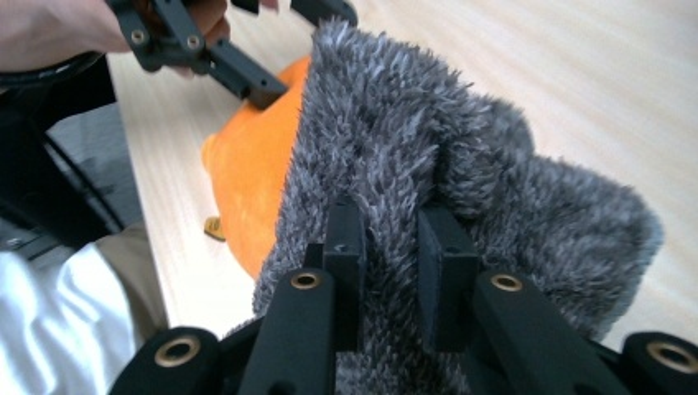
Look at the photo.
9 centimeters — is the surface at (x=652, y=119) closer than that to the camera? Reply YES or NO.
NO
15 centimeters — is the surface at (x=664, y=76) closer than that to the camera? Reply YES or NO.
NO
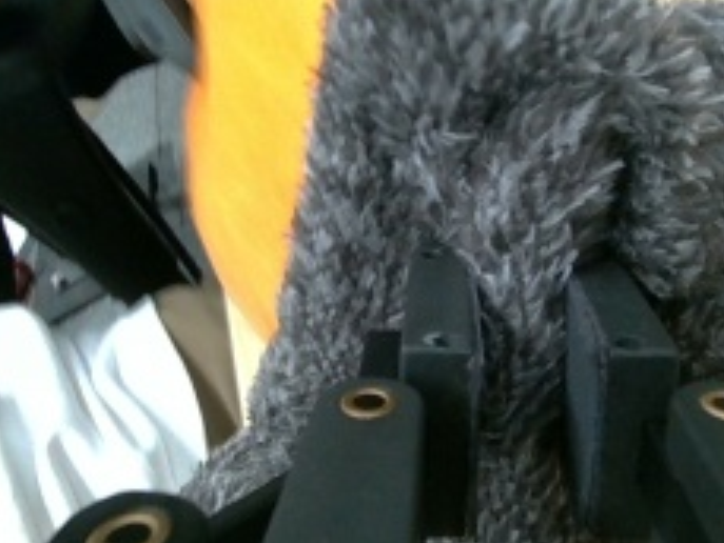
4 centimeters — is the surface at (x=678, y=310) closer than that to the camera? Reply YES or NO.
NO
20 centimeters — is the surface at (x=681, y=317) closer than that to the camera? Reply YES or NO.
YES
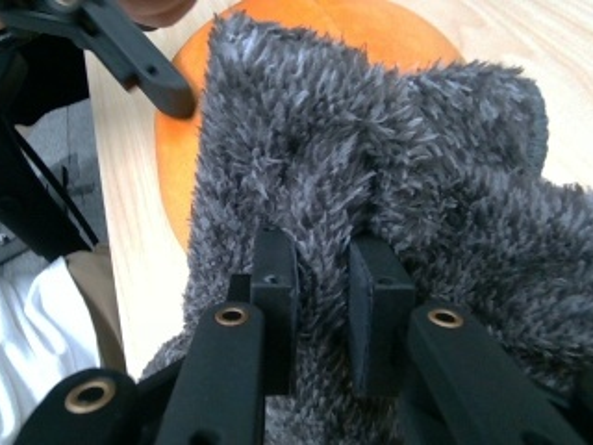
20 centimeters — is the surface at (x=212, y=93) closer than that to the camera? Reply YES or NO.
YES
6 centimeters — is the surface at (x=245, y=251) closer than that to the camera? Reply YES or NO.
NO
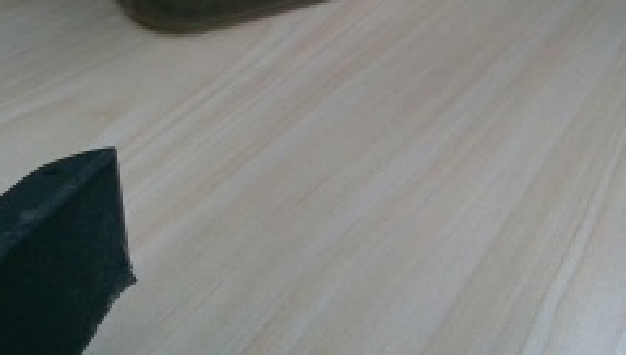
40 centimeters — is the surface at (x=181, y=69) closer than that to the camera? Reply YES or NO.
YES
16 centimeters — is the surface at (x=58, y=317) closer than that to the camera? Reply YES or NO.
YES
